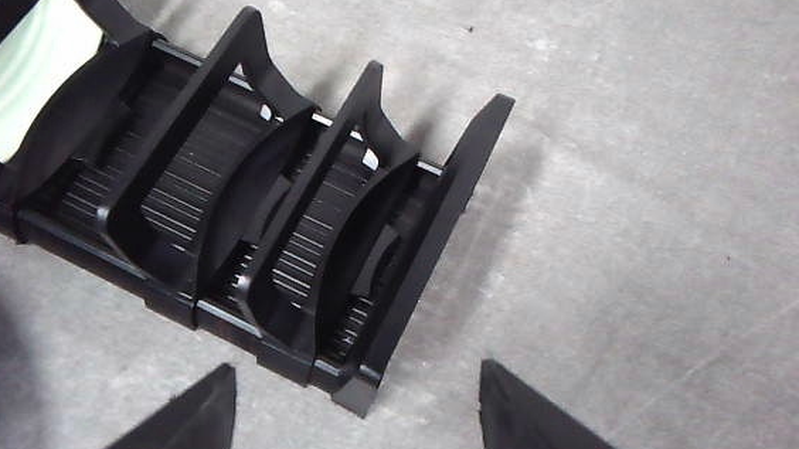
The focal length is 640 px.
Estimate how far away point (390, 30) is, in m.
0.346
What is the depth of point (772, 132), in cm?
33.0
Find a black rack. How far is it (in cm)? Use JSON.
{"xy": [275, 225], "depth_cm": 21.2}
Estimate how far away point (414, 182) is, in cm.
29.0
